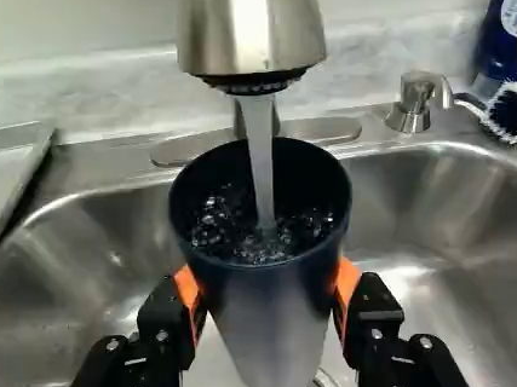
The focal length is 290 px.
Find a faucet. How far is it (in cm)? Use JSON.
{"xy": [423, 88], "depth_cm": 32.2}
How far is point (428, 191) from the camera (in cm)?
36.3
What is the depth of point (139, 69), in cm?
35.6
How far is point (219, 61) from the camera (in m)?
0.088
